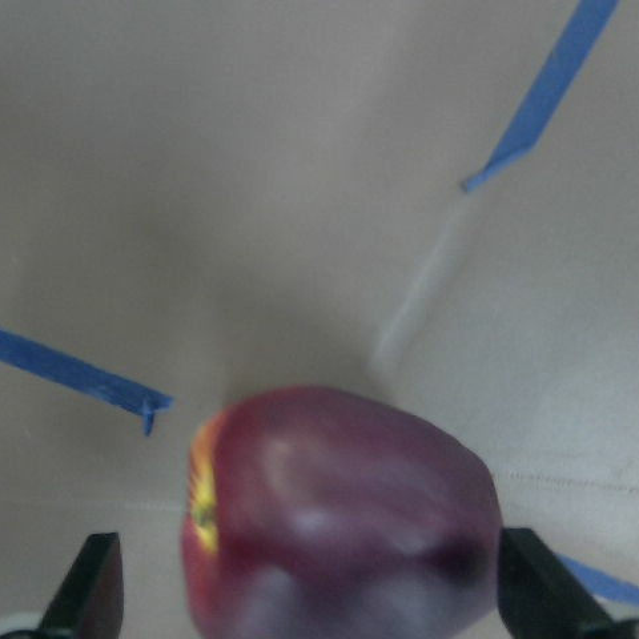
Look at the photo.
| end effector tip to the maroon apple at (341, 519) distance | 15 mm |
